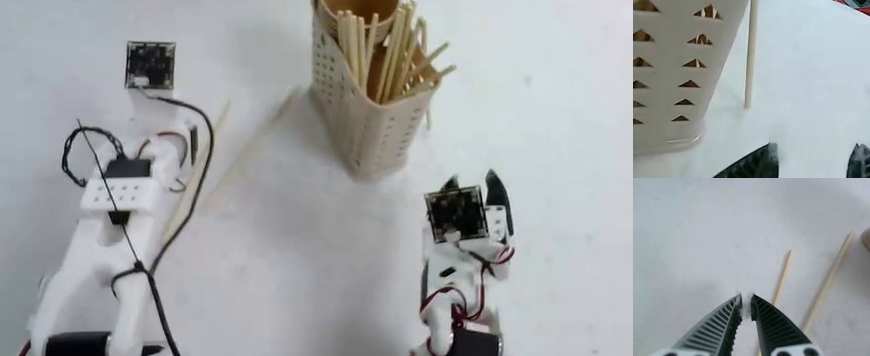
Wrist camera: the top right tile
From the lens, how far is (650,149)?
0.25 metres

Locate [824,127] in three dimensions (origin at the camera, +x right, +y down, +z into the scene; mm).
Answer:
(74, 39, 320)

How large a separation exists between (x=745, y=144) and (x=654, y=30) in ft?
0.44

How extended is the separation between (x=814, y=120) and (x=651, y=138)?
0.513ft

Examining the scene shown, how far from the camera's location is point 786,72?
0.36 metres

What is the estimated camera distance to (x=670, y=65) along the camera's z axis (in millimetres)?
201

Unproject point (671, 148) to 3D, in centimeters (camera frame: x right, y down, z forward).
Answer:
(-6.2, 4.6, 25.8)

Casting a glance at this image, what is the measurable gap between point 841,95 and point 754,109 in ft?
0.37

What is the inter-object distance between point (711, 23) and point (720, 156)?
121mm

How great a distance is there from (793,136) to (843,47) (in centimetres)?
17.7

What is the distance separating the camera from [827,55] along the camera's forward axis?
0.40 meters

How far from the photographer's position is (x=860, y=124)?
13.37 inches

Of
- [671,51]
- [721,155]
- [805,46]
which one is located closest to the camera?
[671,51]

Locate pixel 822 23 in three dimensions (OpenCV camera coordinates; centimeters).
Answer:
(9.7, -9.0, 44.5)

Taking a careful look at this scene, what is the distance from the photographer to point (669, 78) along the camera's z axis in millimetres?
208

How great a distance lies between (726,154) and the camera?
269 mm

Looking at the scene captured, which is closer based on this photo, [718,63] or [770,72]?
[718,63]

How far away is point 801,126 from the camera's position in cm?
31.2

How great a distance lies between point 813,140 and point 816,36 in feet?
0.55

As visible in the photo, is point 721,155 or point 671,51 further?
point 721,155

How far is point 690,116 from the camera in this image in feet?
0.80

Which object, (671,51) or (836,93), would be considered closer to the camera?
(671,51)

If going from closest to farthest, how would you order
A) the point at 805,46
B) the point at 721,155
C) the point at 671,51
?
the point at 671,51 < the point at 721,155 < the point at 805,46
